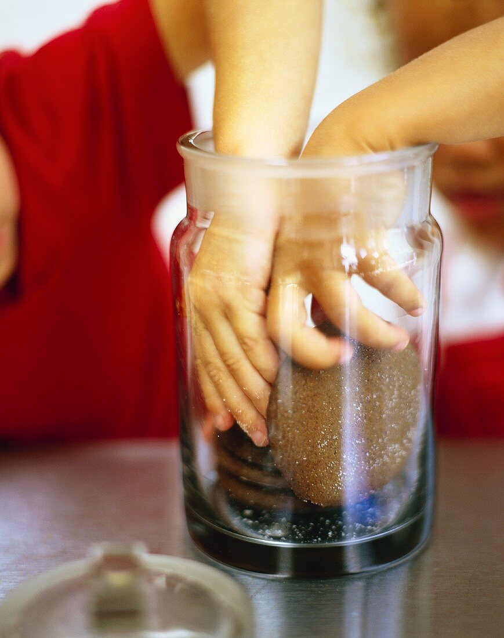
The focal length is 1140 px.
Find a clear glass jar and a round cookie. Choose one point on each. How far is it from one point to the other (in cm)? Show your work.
Clear glass jar: at (315, 406), depth: about 51.2 cm
Round cookie: at (345, 423), depth: about 51.3 cm
Gap in the image plane: about 1.6 cm
Depth gap = 51.3 - 51.2 = 0.1 cm
Total distance = sqrt(gap in the image plane^2 + depth gap^2) = sqrt(1.6^2 + 0.1^2) = 1.6 cm
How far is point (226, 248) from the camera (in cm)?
52.1
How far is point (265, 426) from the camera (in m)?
0.521
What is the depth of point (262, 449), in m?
0.524
